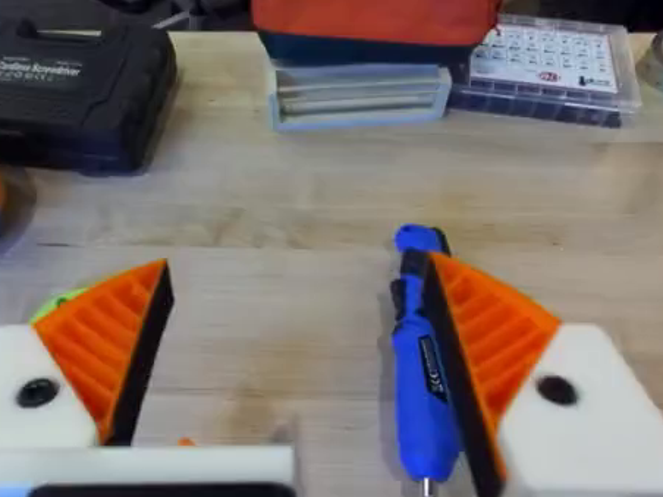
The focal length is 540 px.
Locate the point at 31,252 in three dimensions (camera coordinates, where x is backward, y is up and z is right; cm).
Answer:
(-47.3, -0.4, -27.5)

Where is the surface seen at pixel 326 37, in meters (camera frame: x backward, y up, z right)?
(-0.518, 0.204, -0.005)

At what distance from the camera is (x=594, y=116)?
58.0cm

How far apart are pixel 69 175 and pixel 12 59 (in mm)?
133

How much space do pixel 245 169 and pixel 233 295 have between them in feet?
0.47

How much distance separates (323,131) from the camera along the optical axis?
22.37 inches

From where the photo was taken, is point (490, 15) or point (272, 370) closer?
point (272, 370)

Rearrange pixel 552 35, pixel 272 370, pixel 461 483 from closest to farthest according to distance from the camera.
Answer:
pixel 461 483
pixel 272 370
pixel 552 35

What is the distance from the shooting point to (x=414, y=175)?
542 mm

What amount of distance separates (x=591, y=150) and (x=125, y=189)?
473mm

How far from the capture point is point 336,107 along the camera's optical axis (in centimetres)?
56.2

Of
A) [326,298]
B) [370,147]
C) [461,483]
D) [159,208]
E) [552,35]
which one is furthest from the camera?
[552,35]

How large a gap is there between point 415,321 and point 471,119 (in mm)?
272

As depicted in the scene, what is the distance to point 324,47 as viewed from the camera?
527 millimetres

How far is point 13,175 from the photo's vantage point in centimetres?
51.9

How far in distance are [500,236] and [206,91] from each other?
0.35 m

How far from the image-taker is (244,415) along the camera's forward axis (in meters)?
0.41

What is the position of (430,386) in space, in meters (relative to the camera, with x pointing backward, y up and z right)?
(-0.385, -0.097, 0.069)

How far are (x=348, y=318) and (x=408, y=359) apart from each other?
0.07 metres

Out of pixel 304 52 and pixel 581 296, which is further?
pixel 304 52

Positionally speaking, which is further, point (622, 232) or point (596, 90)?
point (596, 90)

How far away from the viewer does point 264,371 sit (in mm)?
428

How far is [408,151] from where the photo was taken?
1.831 ft
